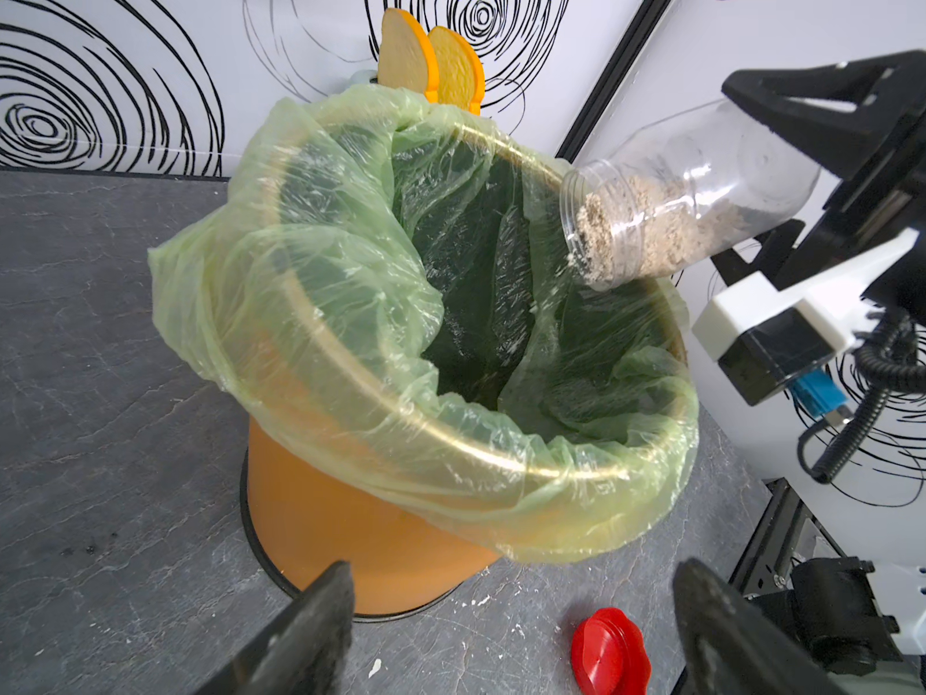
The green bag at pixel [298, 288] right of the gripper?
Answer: no
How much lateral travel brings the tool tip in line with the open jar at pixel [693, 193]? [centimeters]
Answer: 9.3cm to the right
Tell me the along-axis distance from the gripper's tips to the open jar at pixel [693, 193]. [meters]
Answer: roughly 0.152m
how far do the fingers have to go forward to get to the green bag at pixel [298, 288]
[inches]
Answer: roughly 2.0in
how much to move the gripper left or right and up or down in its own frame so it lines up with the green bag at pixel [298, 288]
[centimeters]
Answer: 6.5cm to the left and 5.1cm up
